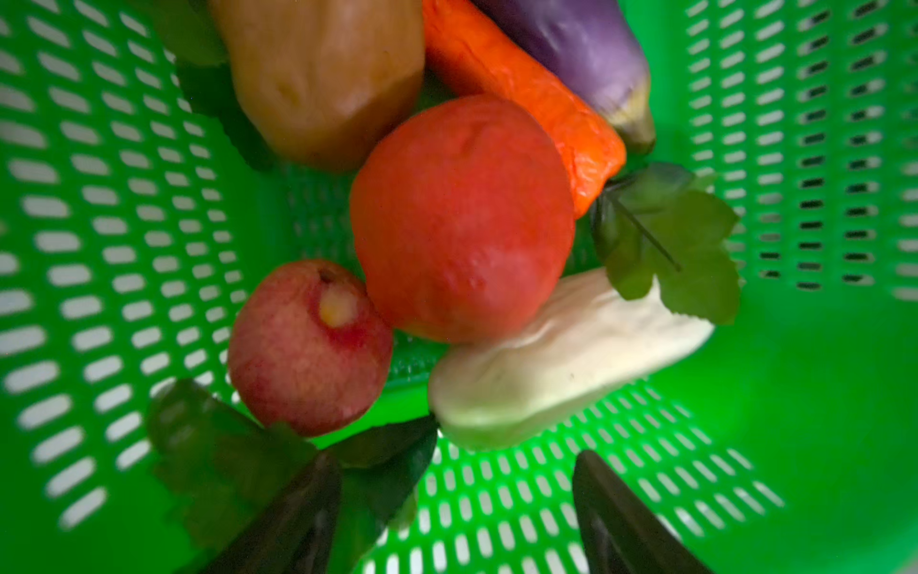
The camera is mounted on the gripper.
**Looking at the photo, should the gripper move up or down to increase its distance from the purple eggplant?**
down

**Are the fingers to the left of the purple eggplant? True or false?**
True

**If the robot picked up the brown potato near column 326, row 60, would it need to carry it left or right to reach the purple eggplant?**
right

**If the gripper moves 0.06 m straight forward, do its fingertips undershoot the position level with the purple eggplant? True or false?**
True

